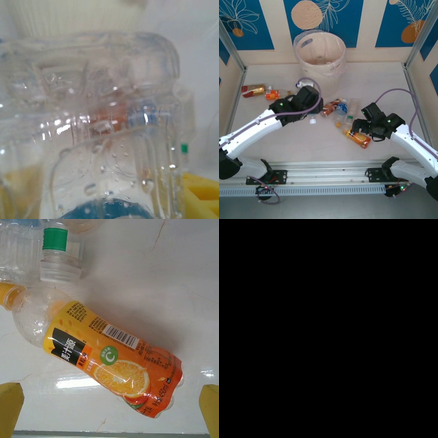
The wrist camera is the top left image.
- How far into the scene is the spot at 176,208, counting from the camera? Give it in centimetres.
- That's 7 cm.
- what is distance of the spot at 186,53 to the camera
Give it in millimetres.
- Its depth is about 481 mm.
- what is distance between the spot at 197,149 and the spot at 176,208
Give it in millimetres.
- I get 365 mm.
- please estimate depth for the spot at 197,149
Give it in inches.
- Its depth is about 15 in.
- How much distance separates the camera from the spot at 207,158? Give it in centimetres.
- About 39 cm.
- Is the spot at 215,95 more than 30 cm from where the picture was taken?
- Yes.
